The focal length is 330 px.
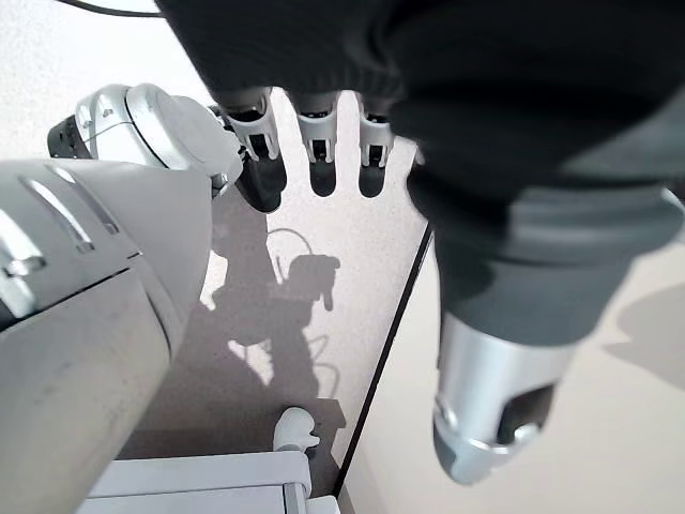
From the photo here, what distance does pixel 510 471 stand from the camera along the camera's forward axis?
46.3 centimetres

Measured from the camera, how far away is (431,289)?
28.04 inches

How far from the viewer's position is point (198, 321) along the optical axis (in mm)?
719

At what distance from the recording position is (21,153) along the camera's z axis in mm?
546

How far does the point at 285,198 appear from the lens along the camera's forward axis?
67.5cm

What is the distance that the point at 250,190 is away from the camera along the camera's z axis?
629mm

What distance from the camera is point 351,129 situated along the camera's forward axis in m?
0.66
